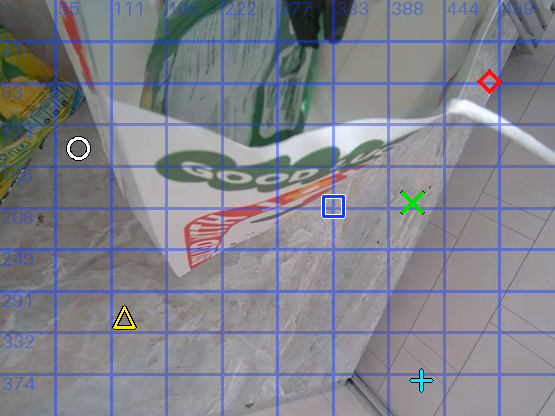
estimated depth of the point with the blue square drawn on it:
20.0 inches.
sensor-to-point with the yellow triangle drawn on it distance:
15.9 inches.
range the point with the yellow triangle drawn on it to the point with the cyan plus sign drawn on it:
23.0 inches.
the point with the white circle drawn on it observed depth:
12.7 inches.
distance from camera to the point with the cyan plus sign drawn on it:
27.0 inches.
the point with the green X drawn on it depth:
24.1 inches.
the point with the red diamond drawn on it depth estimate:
23.4 inches.
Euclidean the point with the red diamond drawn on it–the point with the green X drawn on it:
9.4 inches.
